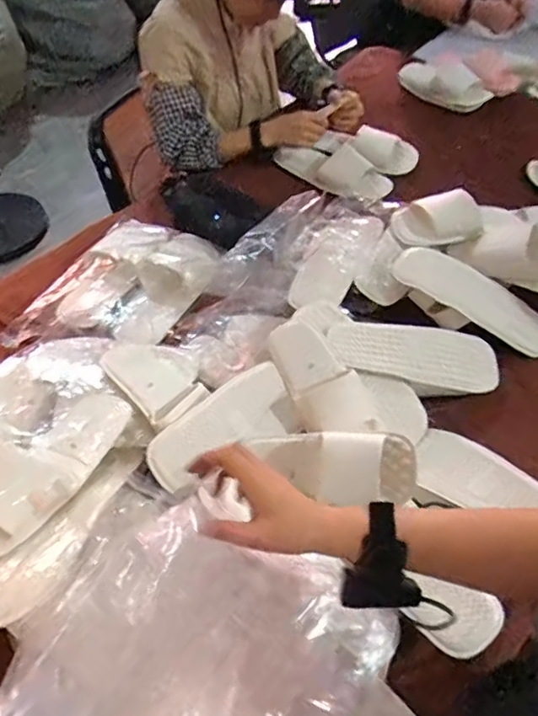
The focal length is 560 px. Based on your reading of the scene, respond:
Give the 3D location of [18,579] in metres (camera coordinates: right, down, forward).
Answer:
(-0.254, 0.224, 0.563)

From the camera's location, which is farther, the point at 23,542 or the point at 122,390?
the point at 122,390

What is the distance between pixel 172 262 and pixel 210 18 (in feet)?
1.850

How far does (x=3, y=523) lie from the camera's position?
61.0 centimetres

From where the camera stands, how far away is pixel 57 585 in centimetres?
56.1

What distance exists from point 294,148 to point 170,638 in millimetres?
970

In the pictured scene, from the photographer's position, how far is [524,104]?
4.486ft

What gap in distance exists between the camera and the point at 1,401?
2.488 feet

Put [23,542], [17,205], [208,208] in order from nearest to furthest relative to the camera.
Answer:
[23,542]
[208,208]
[17,205]

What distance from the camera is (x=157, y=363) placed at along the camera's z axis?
2.771 ft

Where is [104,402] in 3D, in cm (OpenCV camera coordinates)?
(-22.4, 6.0, 75.8)

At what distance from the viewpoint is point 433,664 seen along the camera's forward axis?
61.9cm

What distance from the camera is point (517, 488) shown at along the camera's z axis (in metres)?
0.704

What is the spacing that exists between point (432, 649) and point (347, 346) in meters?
0.397

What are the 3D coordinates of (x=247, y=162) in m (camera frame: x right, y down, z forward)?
(-0.046, -0.421, 1.194)

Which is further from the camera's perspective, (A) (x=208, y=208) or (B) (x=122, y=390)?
(A) (x=208, y=208)

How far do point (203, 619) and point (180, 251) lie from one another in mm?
636

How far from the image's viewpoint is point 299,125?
112.8 centimetres

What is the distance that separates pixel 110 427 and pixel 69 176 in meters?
1.890

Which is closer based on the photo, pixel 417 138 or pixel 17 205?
pixel 417 138

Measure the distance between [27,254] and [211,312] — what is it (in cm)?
163.6

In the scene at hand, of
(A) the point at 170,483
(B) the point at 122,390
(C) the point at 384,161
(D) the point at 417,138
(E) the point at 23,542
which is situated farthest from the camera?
(D) the point at 417,138

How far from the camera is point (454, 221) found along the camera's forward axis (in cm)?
97.6
